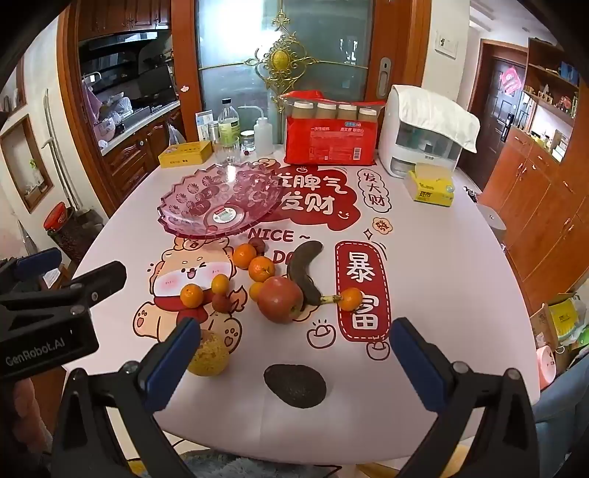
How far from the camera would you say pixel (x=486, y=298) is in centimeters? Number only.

35.7

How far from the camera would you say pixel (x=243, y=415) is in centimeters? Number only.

24.1

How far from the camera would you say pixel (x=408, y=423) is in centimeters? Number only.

22.6

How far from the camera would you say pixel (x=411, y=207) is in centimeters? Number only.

54.3

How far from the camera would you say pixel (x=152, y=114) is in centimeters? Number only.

131.7

